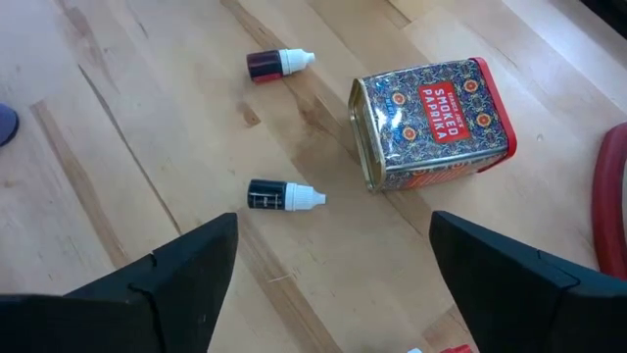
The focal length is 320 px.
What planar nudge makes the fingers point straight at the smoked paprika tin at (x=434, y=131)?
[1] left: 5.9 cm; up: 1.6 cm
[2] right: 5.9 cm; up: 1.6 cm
[2] right: 5.9 cm; up: 1.6 cm
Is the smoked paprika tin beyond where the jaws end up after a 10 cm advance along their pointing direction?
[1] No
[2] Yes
[1] No
